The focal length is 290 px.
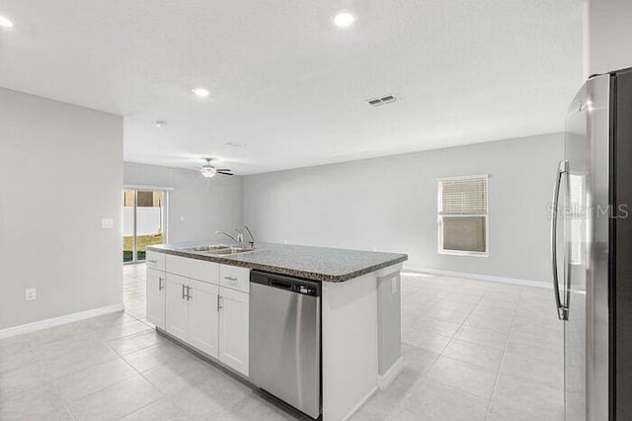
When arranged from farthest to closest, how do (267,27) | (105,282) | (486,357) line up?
(105,282), (486,357), (267,27)

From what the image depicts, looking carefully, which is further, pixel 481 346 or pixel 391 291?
pixel 481 346

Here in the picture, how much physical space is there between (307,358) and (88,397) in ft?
5.25

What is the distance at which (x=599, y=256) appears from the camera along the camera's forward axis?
1149 mm

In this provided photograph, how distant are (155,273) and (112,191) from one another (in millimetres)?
1569

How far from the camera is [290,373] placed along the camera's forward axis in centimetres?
180

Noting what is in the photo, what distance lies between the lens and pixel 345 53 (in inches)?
96.2

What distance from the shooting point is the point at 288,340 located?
1804 millimetres

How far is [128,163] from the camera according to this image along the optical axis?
745 cm

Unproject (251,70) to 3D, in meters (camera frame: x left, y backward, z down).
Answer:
(0.60, -2.73, -1.30)

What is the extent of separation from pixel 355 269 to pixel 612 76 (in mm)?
1431

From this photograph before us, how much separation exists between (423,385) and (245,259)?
5.31ft

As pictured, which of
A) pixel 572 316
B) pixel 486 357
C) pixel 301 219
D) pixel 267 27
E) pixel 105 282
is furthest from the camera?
pixel 301 219

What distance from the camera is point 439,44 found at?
230 centimetres

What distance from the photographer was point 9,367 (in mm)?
2422

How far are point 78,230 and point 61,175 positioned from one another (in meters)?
0.68

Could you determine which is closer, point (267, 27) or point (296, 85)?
point (267, 27)

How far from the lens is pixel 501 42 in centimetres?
228

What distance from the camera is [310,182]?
8.42 meters

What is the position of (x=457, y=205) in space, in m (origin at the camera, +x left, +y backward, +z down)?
(-2.85, -5.91, -0.11)

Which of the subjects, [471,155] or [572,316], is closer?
[572,316]

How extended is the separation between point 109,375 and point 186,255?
1.05m

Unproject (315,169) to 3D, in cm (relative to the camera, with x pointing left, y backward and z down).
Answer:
(1, -830, -116)
